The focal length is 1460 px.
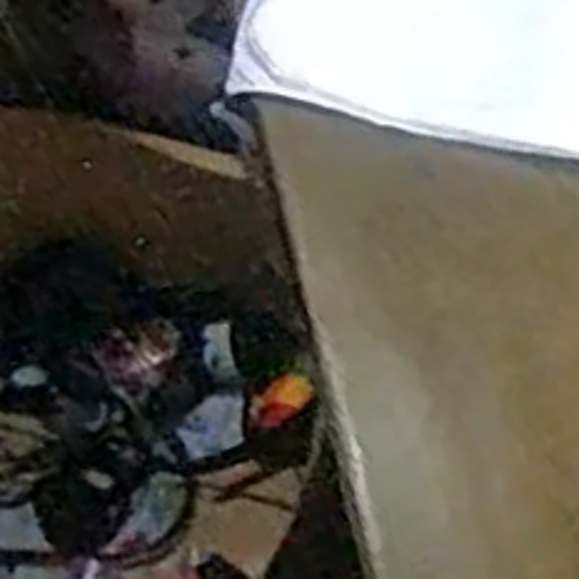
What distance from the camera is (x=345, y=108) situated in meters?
0.550

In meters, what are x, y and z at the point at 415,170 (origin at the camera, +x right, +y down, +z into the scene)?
(0.046, -0.043, 0.529)

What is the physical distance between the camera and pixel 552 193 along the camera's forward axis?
1.704 feet

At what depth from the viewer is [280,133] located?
559 mm

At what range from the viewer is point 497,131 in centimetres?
53.4

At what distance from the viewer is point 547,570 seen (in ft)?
1.502

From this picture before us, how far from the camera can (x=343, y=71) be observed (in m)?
0.551

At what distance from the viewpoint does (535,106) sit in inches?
21.11

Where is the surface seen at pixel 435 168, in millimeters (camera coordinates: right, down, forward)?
(53, -44, 529)

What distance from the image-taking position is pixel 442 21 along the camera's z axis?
1.844ft

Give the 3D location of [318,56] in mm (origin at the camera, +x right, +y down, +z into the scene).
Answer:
(11, -88, 554)

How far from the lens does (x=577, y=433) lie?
475 mm
